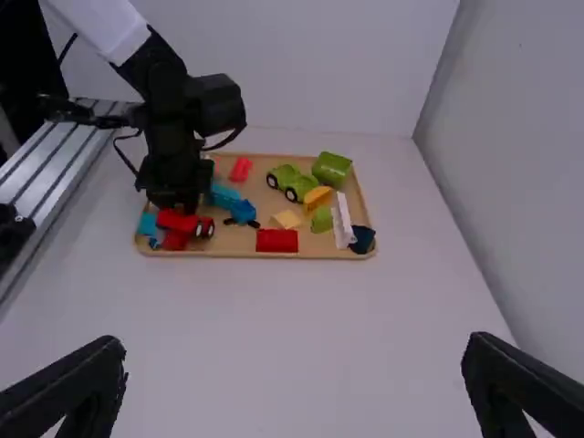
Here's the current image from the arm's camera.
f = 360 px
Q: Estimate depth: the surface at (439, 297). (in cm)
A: 53.2 cm
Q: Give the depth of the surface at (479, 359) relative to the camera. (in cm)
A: 8.7 cm
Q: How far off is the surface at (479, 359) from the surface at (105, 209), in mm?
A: 620 mm
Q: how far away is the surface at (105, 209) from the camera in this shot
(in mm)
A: 591 mm
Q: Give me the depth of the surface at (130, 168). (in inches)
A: 25.8 in
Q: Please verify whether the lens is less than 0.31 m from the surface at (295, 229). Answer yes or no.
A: no
